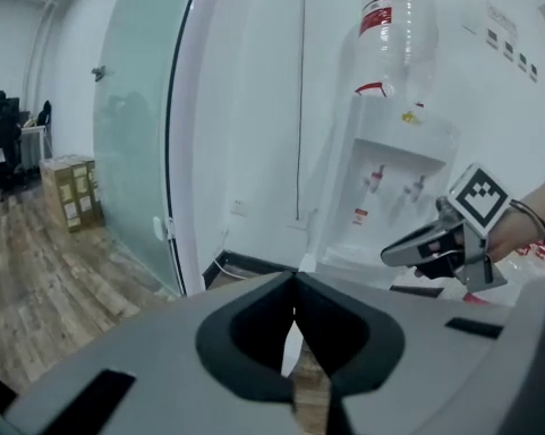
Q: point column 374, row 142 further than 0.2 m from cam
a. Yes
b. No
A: a
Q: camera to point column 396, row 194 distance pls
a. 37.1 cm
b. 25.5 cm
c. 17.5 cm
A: a
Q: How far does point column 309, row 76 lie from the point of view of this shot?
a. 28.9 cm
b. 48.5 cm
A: b
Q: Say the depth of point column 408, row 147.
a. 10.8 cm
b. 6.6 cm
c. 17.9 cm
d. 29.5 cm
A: d
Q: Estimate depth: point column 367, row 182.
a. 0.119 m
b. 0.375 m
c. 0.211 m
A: b
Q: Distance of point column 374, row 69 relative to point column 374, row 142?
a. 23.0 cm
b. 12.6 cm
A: a
